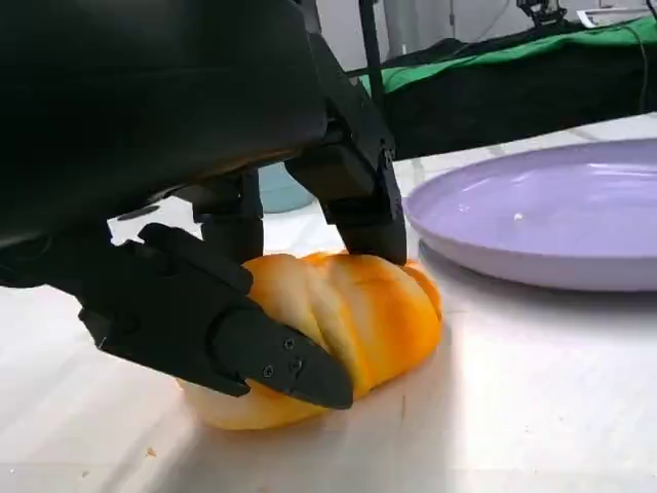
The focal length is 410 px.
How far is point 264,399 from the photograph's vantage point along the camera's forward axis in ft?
0.409

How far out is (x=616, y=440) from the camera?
0.108 m

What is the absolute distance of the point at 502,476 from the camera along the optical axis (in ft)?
0.348

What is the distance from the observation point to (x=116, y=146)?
0.057 meters

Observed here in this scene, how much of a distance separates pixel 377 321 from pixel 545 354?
6.5cm

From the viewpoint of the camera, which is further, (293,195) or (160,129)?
(293,195)

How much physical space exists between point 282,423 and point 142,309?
0.070 metres

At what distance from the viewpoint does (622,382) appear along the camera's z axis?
125 millimetres

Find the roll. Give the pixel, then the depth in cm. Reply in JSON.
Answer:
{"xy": [339, 329], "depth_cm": 12.5}

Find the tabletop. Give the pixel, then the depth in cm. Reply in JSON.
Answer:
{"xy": [534, 411], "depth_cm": 12.3}

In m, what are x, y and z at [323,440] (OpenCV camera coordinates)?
(-0.003, 0.063, 0.131)

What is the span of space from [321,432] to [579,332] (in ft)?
0.335

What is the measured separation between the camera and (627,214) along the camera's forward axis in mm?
228

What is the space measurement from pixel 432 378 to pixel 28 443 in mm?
163

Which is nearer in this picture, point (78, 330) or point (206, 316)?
point (206, 316)

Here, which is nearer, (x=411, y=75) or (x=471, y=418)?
(x=471, y=418)

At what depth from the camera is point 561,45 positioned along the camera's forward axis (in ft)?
2.175

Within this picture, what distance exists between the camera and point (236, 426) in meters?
0.131

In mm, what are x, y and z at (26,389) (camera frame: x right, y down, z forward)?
(-154, 71, 200)
